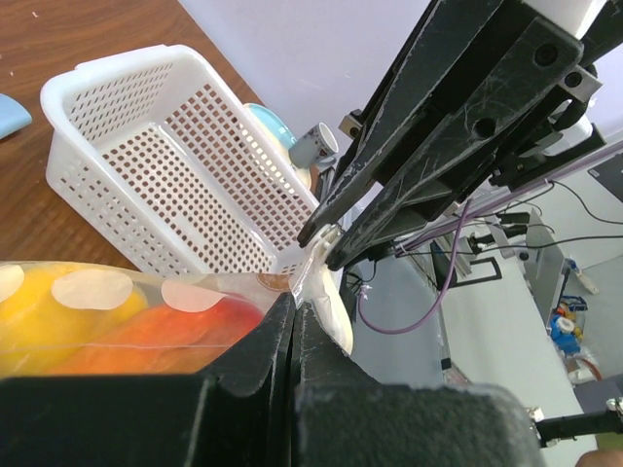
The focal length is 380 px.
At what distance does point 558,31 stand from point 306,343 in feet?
0.479

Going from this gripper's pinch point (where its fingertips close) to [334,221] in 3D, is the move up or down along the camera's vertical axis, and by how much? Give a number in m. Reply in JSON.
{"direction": "up", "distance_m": 0.031}

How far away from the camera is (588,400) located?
225.2 centimetres

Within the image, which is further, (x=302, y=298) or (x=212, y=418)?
(x=302, y=298)

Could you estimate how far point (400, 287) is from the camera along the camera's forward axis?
3.240ft

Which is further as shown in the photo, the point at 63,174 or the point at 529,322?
the point at 529,322

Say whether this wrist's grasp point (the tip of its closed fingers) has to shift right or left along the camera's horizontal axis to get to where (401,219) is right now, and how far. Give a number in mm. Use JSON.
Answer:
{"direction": "right", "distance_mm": 50}

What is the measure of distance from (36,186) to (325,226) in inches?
12.92

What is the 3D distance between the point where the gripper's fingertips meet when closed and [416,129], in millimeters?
89

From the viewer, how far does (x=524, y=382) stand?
2332 mm

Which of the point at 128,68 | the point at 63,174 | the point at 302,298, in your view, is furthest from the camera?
the point at 128,68

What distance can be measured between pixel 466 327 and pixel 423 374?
198.0cm

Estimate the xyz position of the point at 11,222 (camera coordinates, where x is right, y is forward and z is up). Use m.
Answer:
(-0.257, 0.315, 0.012)

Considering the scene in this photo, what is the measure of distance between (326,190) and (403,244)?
0.988 feet

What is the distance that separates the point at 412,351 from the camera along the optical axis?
86.3cm

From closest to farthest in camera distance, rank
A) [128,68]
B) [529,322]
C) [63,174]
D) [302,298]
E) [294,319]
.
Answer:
[294,319] < [302,298] < [63,174] < [128,68] < [529,322]

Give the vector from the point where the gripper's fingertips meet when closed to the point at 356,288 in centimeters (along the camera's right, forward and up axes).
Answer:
(8.7, 62.1, -8.1)

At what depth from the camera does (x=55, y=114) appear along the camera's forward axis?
27.2cm

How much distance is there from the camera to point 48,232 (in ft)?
1.103

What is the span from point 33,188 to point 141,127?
167 millimetres

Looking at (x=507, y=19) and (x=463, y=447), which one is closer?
(x=463, y=447)

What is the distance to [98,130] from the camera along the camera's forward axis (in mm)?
391

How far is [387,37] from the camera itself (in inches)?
30.24

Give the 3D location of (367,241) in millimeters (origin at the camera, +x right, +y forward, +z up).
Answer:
(20, 156, -2)

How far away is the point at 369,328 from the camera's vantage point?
29.36 inches

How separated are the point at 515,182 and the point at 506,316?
2320mm

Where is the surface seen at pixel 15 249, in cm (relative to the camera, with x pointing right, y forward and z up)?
(-24.9, 30.8, -1.1)
